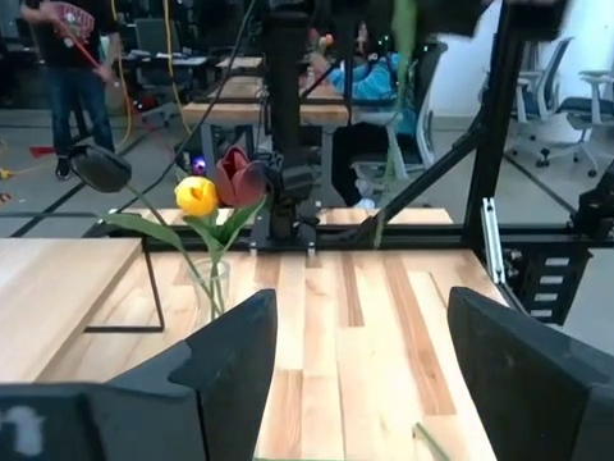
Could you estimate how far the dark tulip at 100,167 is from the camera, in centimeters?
31.9 cm.
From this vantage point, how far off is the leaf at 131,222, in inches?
14.4 in.
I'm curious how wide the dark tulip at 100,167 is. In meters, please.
0.030 m.
